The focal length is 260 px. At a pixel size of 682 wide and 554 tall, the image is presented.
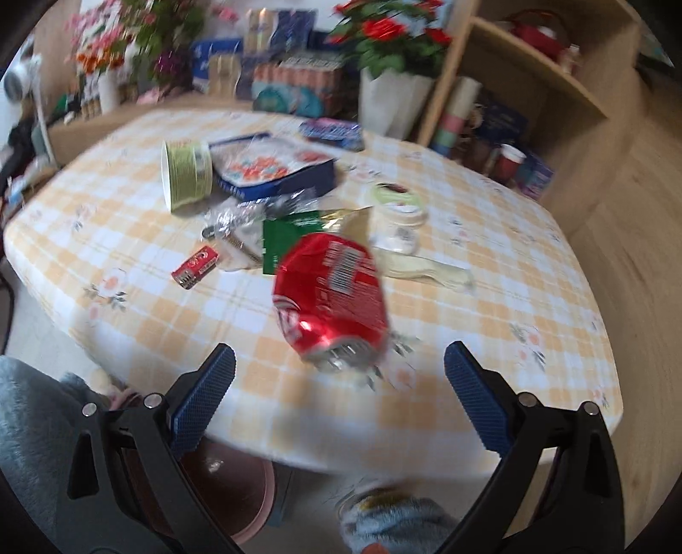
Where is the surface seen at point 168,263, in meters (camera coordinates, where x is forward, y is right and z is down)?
(0.226, -0.176, -0.010)

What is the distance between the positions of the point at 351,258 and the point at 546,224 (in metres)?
0.557

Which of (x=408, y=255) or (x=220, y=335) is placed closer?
(x=220, y=335)

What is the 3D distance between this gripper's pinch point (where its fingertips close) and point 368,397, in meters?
0.087

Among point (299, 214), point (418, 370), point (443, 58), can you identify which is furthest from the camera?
point (443, 58)

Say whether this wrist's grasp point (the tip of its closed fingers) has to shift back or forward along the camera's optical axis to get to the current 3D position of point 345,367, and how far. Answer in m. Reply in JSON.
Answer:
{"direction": "forward", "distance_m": 0.071}

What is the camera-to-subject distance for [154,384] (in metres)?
0.159

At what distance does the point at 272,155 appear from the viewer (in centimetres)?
31.7

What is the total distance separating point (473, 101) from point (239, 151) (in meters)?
0.521

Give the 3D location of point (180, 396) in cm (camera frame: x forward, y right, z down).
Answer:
(6.8, -5.3, 4.1)

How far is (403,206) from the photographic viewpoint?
1.075ft

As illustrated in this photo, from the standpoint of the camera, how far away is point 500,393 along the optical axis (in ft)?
0.231

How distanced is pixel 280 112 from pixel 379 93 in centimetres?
24.0

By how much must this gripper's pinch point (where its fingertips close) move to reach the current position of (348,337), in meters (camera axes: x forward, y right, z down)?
(0.034, 0.003, 0.004)

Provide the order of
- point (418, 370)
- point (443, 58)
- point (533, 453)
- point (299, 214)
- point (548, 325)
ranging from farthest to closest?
point (443, 58)
point (548, 325)
point (299, 214)
point (418, 370)
point (533, 453)

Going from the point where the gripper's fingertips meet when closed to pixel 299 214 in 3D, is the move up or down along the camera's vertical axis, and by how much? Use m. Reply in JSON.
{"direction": "up", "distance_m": 0.090}

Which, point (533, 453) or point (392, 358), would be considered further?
point (392, 358)

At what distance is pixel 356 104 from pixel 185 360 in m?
0.784

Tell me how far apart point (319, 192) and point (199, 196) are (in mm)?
152

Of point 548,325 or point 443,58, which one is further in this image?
point 443,58

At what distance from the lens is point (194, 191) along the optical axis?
0.253 m

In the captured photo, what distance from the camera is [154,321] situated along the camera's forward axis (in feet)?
0.611

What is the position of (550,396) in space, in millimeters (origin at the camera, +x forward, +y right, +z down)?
(206, 240, 143)

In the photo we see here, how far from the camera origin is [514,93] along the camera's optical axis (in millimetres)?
570

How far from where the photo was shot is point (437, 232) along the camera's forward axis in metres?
0.338

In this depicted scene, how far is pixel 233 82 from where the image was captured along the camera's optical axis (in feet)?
2.018

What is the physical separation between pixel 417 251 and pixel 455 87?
1.446 feet
